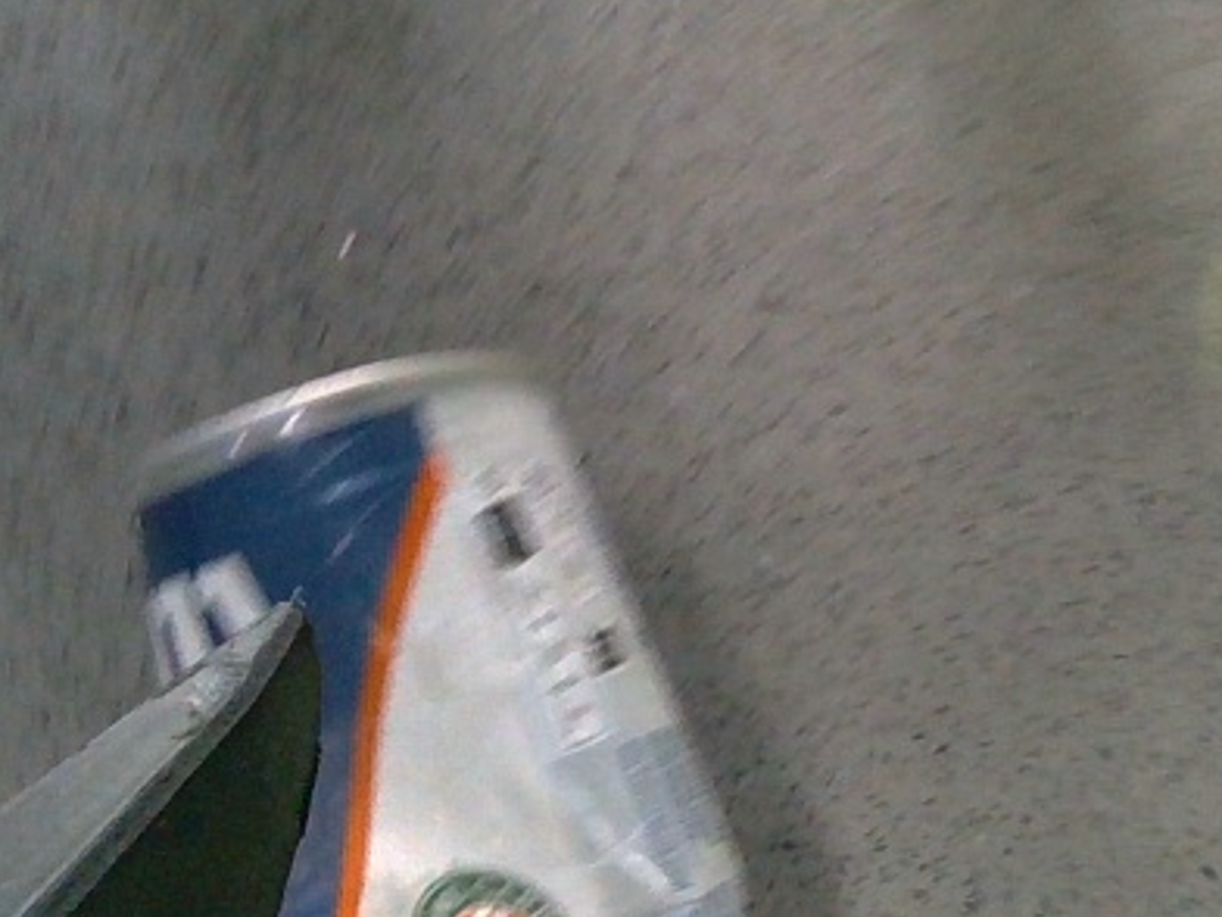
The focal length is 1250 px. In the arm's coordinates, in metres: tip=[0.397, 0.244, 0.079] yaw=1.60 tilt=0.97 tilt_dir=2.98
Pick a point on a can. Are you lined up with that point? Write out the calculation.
Can: pixel (515, 899)
Where the gripper would land if lowered vertically: (585, 775)
Offset right in the image ≈ -0.009 m
Offset up in the image ≈ -0.018 m
Image right, in the arm's axes = (cos(yaw), sin(yaw)) = (cos(1.60), sin(1.60)) = (-0.029, 1.000)
Image up, in the arm's axes = (-sin(yaw), cos(yaw)) = (-1.000, -0.029)
Move = offset right · image right + offset up · image up = -0.009 · (-0.029, 1.000) + (-0.018) · (-1.000, -0.029) = (0.018, -0.008) m
New position = tip + move = (0.397, 0.244) + (0.018, -0.008) = (0.415, 0.236) m
Length of the move = √(0.018² + (-0.008)²) = 0.01970 m
Lined up (within 0.02 m)? 0.01970 < 0.02, so yes
